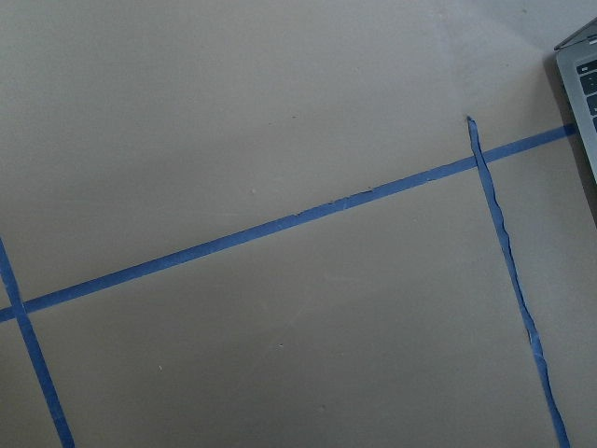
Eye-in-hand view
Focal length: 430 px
[request] Can you tell how far the point at (223, 249) is from the camera?
[reply] 14.3 inches
[request] If I'm looking through this camera, how far away is the point at (134, 262)?
[reply] 14.1 inches
[request] Give me the depth of the point at (173, 190).
[reply] 14.1 inches
